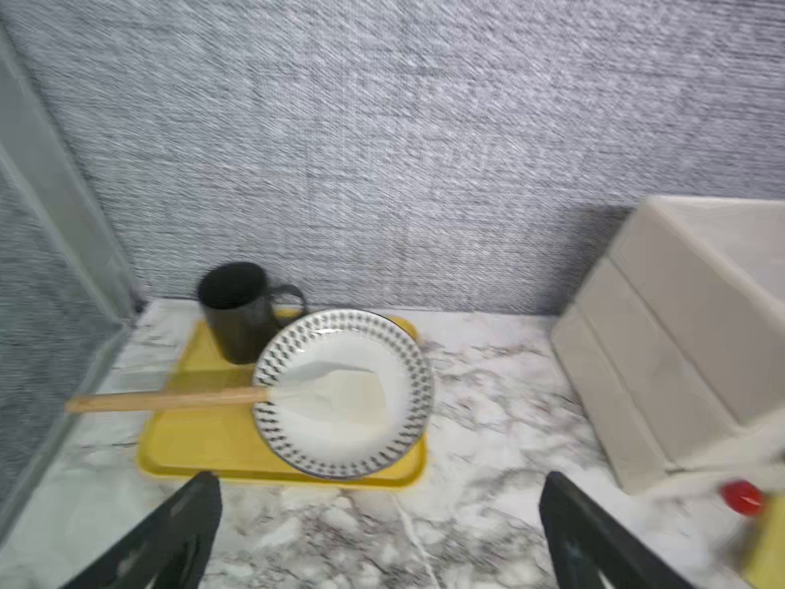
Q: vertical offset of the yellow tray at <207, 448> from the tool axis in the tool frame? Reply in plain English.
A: Shift 19.8 cm down.
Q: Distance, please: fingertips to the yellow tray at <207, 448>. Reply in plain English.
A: I'd put it at 31.9 cm.
